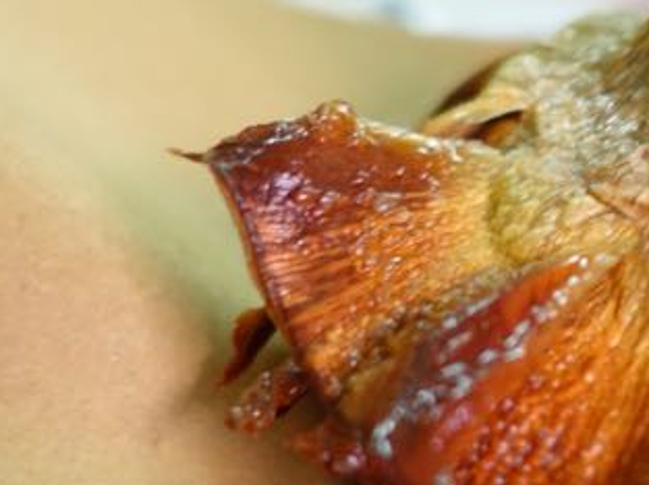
What distance is there between the golden brown petal @ (351, 229) and the spot at (490, 355)? Measure in centimeters. Roughly is fine.
Answer:
2
the depth at the spot at (392, 175)? Measure in centimeters. Roughly is fine.
Answer:
24
Tell me whether the spot at (73, 40) is closer to the camera than the spot at (490, 355).
Answer:
no
